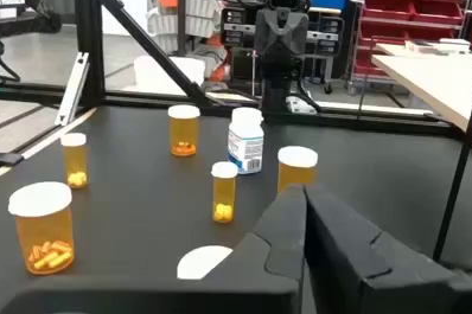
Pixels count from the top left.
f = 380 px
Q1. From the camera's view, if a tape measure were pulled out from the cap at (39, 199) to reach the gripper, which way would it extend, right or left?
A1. Right

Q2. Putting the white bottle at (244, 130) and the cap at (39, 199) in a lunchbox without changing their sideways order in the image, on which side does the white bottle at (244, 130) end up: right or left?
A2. Right

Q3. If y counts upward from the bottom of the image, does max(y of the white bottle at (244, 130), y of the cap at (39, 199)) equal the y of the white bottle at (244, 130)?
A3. Yes

